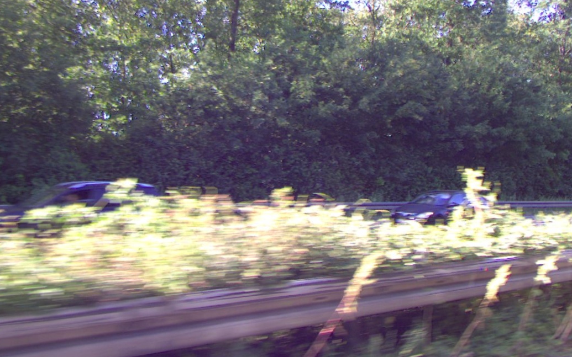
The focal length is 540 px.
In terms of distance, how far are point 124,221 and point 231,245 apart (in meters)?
1.73

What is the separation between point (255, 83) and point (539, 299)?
63.0 feet

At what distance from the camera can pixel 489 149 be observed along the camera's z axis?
34.4 m

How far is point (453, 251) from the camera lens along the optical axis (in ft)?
15.8

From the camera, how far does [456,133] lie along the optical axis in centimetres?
3137

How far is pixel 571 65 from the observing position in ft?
191

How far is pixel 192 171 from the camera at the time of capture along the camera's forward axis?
22.9m

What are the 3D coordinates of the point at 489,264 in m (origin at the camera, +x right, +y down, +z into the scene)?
(1.78, 0.73, 5.03)

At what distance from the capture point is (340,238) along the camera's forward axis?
438 cm

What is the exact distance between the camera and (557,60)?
57624mm

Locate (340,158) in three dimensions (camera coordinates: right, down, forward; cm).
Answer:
(265, -97, 2761)

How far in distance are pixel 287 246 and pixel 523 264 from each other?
301cm

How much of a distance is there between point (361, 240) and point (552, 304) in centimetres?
300

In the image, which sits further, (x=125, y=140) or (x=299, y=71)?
(x=299, y=71)

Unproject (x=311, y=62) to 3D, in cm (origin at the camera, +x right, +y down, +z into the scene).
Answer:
(129, -590, 2911)

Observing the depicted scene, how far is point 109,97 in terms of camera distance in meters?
25.8

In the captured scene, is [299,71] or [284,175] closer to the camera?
[284,175]

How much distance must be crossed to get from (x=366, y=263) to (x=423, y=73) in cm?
3114

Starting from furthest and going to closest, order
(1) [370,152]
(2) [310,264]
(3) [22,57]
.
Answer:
1. (1) [370,152]
2. (3) [22,57]
3. (2) [310,264]

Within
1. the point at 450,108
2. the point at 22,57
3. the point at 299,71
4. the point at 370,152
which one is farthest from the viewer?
the point at 450,108

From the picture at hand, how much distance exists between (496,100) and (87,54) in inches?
901

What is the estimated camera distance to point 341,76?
26.3 meters

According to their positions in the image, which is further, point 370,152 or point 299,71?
point 370,152
